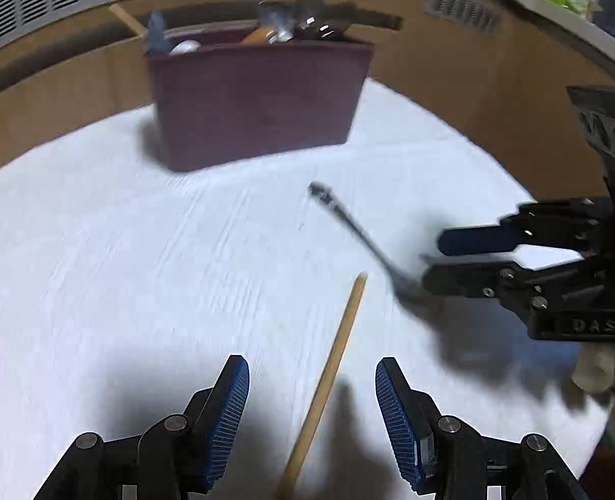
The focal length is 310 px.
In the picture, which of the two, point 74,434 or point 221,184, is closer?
point 74,434

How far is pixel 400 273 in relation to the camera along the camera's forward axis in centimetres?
20.7

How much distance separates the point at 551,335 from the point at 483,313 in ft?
0.307

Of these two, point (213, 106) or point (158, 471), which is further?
point (213, 106)

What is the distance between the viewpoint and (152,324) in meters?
0.160

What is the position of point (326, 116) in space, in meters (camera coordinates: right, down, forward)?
(0.018, -0.127, 0.279)

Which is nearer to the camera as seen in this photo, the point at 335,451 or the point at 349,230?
the point at 335,451

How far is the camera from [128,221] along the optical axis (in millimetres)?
206

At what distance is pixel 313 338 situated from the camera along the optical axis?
0.169 m

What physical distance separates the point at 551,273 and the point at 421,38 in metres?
0.561

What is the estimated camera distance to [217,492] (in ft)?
0.357

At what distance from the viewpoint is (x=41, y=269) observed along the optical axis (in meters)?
0.168

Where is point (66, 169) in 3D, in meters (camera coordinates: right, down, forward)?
(-0.242, -0.089, 0.241)

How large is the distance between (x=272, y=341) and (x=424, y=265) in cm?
12.2

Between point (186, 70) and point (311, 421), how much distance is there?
0.238 metres

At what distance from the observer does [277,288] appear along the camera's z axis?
18.8cm

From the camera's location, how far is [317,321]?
0.177 metres

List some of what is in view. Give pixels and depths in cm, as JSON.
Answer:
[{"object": "white bench", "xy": [106, 268], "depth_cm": 17.8}, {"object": "maroon utensil holder", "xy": [254, 100], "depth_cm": 23.3}, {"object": "wooden chopstick", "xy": [328, 380], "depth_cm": 15.4}]
